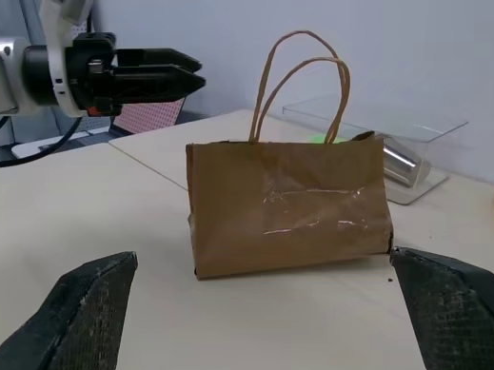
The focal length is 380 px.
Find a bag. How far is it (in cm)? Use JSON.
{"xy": [287, 210], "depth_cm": 38.1}
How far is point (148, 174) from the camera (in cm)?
60.9
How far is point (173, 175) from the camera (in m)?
0.603
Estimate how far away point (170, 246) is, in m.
0.433
